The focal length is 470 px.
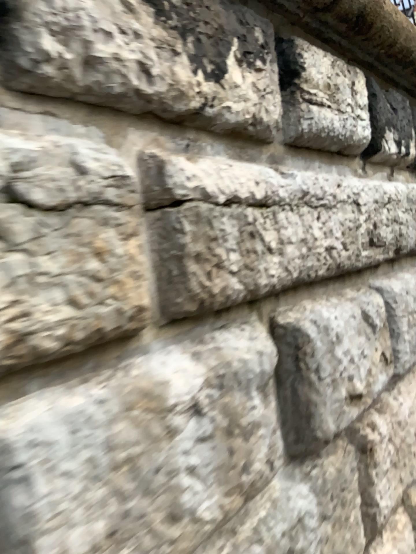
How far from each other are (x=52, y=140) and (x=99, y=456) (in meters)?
0.51

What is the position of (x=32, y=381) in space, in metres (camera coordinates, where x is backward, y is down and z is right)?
(-0.75, 0.18, -0.28)

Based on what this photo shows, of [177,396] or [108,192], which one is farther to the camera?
[177,396]

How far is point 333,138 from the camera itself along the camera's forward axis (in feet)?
5.11

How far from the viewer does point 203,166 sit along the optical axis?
41.0 inches

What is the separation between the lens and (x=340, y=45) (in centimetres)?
173

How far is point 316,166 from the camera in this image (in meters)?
1.58

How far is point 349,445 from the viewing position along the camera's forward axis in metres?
1.52

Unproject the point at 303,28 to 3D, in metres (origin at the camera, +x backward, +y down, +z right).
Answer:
(-1.57, -0.82, 0.32)

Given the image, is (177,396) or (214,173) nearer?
(177,396)

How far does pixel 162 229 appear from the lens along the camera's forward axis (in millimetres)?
946

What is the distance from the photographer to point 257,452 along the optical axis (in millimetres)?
1083

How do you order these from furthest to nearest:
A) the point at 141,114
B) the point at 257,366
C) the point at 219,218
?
the point at 257,366 → the point at 219,218 → the point at 141,114

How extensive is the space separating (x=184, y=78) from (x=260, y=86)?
1.02ft

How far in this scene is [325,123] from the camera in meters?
1.49

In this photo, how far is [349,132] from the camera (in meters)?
1.64

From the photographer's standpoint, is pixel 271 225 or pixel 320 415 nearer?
pixel 271 225

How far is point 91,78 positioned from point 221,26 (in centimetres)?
44

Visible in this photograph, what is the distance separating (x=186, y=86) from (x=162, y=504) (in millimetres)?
833

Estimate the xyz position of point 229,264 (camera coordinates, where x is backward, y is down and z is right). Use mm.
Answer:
(-1061, -16, 51)

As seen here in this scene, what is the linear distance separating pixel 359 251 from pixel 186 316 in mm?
873

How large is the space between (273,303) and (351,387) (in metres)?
0.40

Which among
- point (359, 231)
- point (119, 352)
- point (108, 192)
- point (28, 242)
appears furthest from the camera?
point (359, 231)
